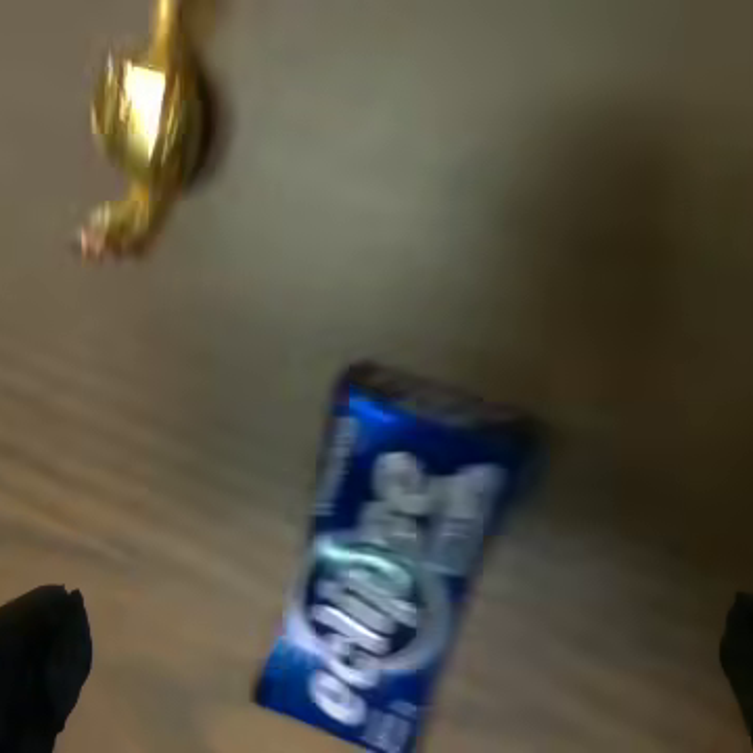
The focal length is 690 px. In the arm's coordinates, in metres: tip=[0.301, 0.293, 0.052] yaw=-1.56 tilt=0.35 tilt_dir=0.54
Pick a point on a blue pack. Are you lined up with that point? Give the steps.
Blue pack: at (427, 450)
Spot straight below the gripper: (461, 475)
Gap right in the image ~ -0.008 m
Gap up in the image ~ 0.005 m
Image right, in the arm's axes = (cos(yaw), sin(yaw)) = (cos(-1.56), sin(-1.56)) = (0.011, -1.000)
Image up, in the arm's axes = (-sin(yaw), cos(yaw)) = (1.000, 0.011)
Move = gap right * image right + gap up * image up = -0.008 * (0.011, -1.000) + 0.005 * (1.000, 0.011) = (0.005, 0.008) m
New position = tip + move = (0.301, 0.293) + (0.005, 0.008) = (0.306, 0.301) m
Length of the move = sqrt(0.005**2 + 0.008**2) = 0.009 m
Lined up (within 0.02 m)? 0.009 < 0.02, so yes
